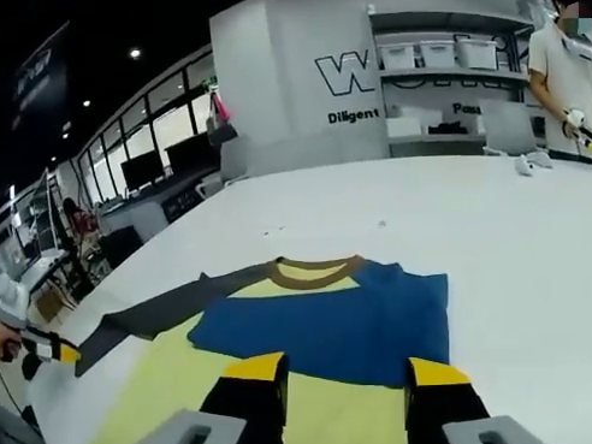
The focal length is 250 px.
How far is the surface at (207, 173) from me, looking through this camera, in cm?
245.4
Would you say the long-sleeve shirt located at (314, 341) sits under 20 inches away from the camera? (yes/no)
Yes
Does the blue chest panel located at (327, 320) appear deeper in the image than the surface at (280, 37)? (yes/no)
No
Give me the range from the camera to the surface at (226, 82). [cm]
238.3
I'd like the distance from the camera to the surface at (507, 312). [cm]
18.1
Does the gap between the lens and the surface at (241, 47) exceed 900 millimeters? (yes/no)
Yes
